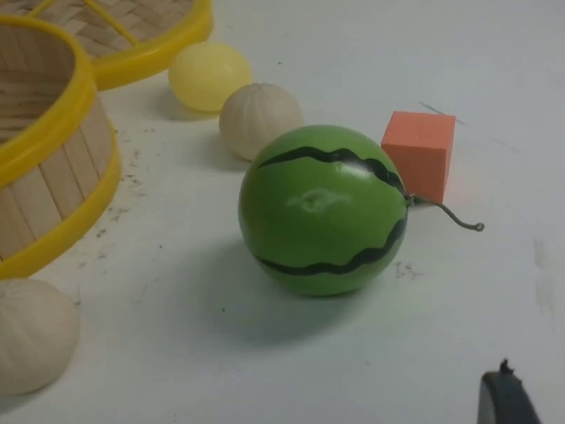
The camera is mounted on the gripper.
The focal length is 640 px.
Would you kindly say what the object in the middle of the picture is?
It looks like a watermelon, probably a toy one, with a curly stem.
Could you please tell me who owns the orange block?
I'm sorry, but the photo can't show who owns the orange block.
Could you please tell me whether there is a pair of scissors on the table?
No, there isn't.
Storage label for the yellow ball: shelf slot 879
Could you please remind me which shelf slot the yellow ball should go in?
The yellow ball should go in shelf slot 879.
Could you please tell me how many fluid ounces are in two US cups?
16 US fluid ounces.
In the real world, how wide is the green ball at column 322, row 210, in cm?
6.9 cm
How far is the green ball at column 322, row 210 from me, looking through this camera, in cm?
24.8 cm
